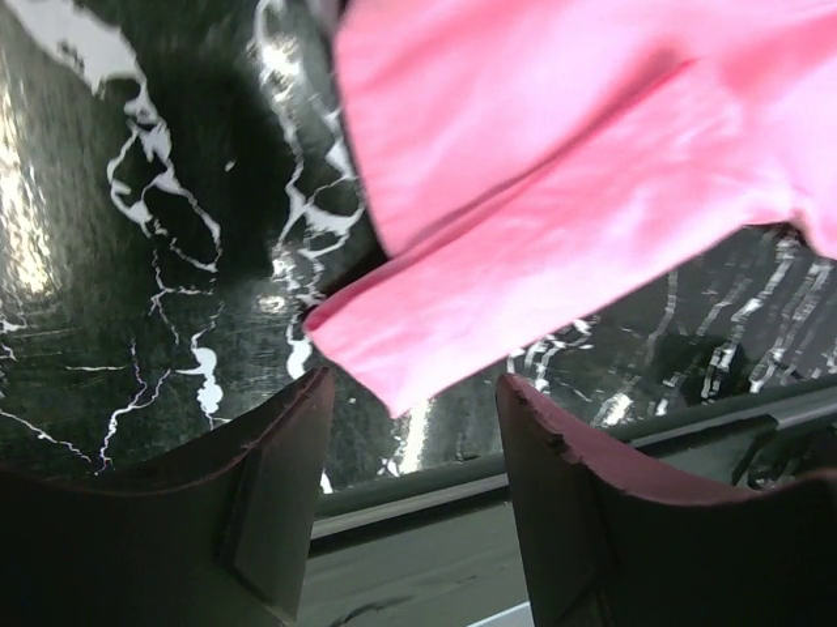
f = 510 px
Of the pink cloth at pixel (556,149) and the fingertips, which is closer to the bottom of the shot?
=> the fingertips
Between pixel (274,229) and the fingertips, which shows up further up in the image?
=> pixel (274,229)
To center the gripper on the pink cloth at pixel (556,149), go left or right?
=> right
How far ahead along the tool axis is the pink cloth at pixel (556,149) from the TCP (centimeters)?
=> 8.7 centimeters
